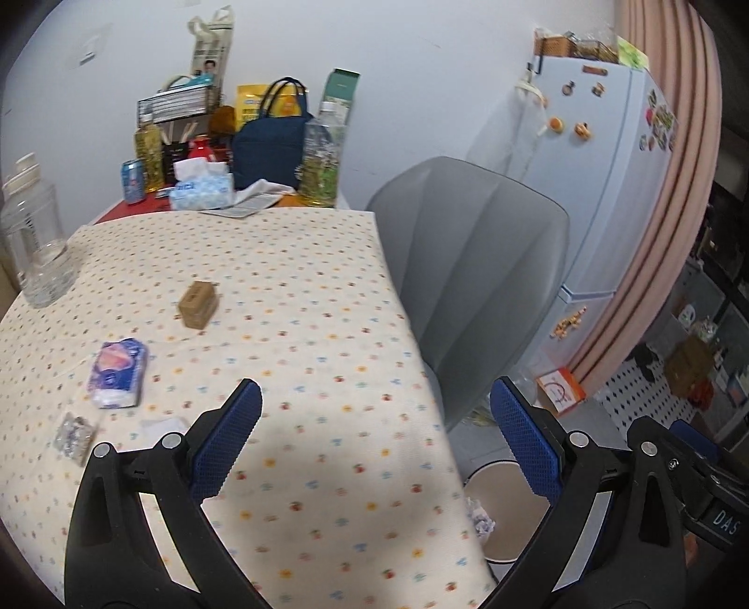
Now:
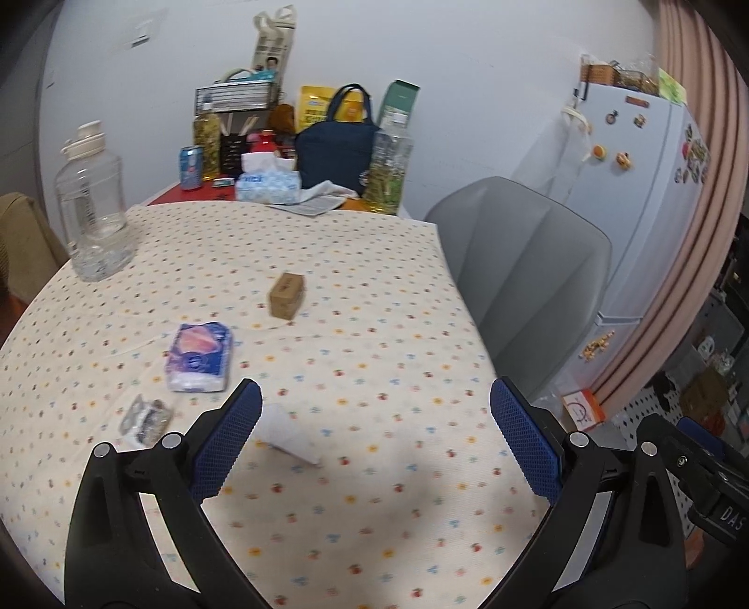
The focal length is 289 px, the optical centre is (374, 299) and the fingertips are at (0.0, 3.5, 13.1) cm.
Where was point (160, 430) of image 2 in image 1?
[85, 445]
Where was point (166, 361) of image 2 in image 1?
[89, 380]
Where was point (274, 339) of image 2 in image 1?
[184, 351]
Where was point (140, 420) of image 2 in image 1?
[67, 437]
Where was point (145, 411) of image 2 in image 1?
[71, 427]
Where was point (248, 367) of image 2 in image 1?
[159, 381]
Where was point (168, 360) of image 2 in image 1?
[90, 378]
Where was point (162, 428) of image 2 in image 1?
[87, 443]
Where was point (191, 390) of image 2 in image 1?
[110, 407]
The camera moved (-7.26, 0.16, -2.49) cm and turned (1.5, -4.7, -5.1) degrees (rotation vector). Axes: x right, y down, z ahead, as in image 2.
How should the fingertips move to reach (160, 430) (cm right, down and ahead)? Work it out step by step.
Same point in image 1: (85, 445)
Lens distortion: too large to triangulate
Estimated depth ~ 16.1 cm
Right of the camera ~ -16.6 cm
Down from the camera ~ 10.2 cm
Offset = (right, down, depth) - fingertips = (-16.6, 10.2, 16.1) - (0.0, 3.5, 13.1) = (-16.6, 6.7, 3.0) cm
Between the fingers? no
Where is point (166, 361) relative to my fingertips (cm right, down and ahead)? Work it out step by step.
Same point in image 1: (89, 380)
Lens distortion: too large to triangulate
Estimated depth ~ 20.3 cm
Right of the camera ~ -18.4 cm
Down from the camera ~ 5.5 cm
Offset = (right, down, depth) - fingertips = (-18.4, 5.5, 20.3) - (0.0, 3.5, 13.1) = (-18.4, 2.0, 7.2) cm
Between the fingers? no
